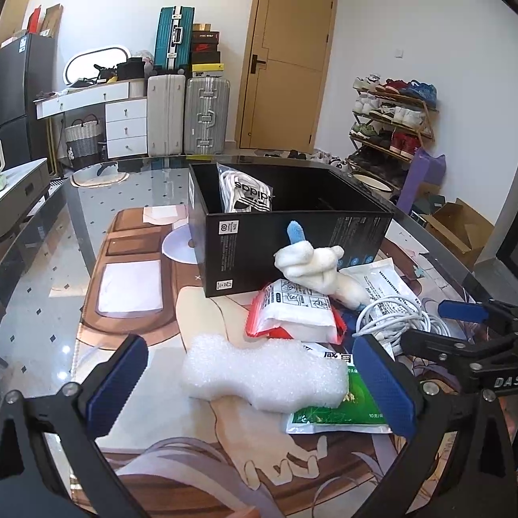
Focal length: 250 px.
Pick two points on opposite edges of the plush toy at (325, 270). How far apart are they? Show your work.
True size ≈ 3.7 cm
Endpoints: (314, 290), (339, 246)
Size in pixels = √((339 - 314)² + (290 - 246)²) = 51 px
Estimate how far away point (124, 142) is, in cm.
160.8
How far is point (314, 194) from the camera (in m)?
0.299
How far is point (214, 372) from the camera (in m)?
0.122
